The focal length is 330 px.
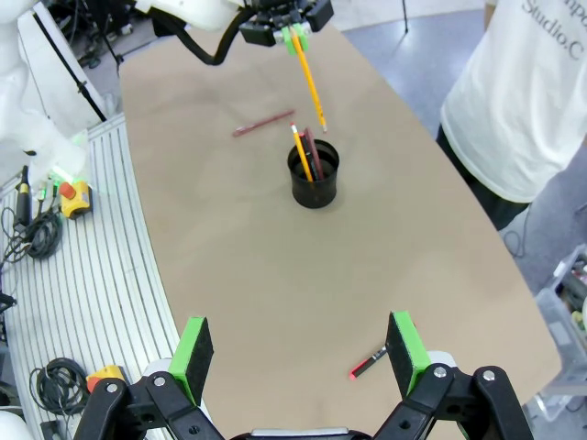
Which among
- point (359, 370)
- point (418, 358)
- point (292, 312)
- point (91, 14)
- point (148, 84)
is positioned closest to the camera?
point (418, 358)

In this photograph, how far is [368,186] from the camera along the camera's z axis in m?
0.607

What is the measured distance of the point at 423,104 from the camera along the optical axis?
1868 mm

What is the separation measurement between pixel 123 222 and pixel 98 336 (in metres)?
0.292

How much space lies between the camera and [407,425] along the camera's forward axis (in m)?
0.075

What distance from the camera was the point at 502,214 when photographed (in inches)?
30.78

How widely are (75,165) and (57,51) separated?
40.6cm

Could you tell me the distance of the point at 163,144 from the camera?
0.683m

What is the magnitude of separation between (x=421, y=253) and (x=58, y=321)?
85.3 centimetres

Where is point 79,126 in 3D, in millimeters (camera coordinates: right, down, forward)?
(-850, -405, 1091)

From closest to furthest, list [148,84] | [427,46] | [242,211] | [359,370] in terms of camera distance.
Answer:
[359,370] < [242,211] < [148,84] < [427,46]

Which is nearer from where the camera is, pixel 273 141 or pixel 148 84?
pixel 273 141

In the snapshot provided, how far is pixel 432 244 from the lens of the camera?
0.556 meters

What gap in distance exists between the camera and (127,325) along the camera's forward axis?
2.202 ft

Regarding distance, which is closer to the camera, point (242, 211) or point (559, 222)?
point (242, 211)

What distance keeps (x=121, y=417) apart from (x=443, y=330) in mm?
526

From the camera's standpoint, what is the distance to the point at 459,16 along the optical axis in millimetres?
2261

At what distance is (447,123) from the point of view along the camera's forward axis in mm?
765

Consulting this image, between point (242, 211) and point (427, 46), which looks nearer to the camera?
point (242, 211)

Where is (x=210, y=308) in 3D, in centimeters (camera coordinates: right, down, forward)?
(-14.0, 13.5, 54.2)

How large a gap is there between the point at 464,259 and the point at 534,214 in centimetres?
143.2

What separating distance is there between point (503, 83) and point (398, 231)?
378 millimetres

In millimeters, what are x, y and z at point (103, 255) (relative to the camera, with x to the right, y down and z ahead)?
(-475, 67, 740)
